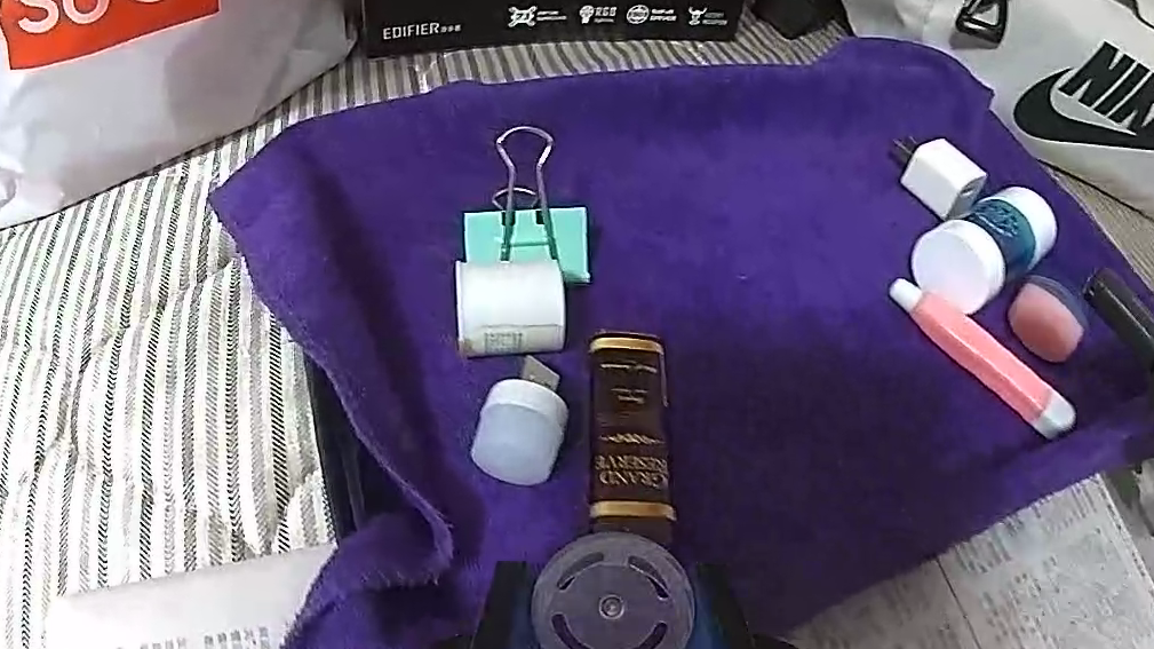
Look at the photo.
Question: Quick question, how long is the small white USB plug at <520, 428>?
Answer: 1.4 in.

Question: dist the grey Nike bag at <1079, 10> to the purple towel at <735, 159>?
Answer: 8.8 in.

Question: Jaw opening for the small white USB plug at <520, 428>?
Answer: 0.9 in.

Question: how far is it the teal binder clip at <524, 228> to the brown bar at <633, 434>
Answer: 3.2 in.

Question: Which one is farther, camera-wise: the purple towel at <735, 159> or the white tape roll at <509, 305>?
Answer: The purple towel.

